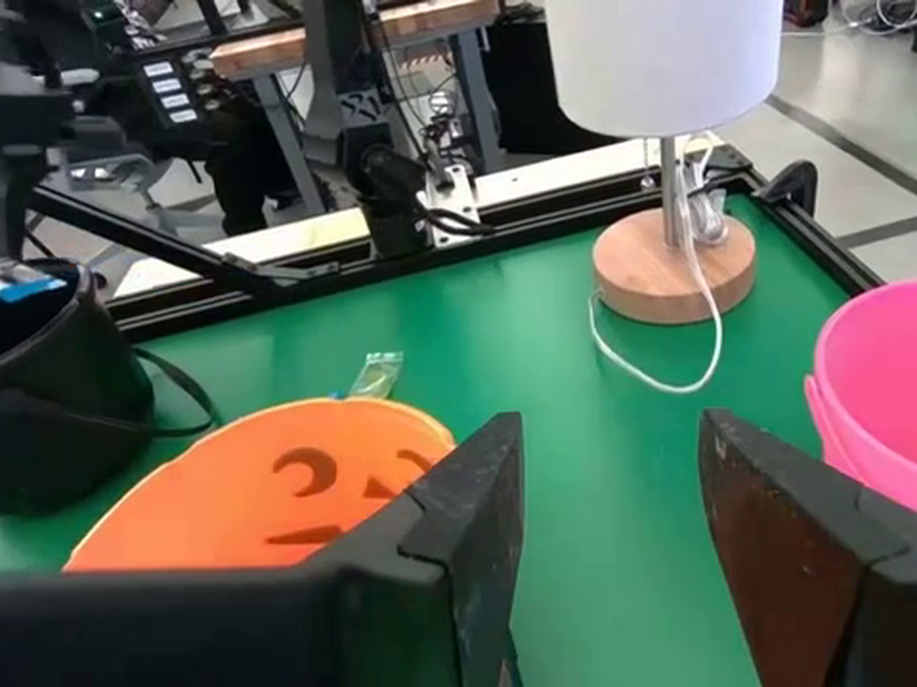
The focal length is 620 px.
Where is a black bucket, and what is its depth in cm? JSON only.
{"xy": [39, 363], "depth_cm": 39.6}
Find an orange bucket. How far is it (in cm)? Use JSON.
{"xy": [272, 487], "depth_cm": 32.4}
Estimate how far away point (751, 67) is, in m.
0.39
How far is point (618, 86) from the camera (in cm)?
39.2
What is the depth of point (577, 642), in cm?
32.8
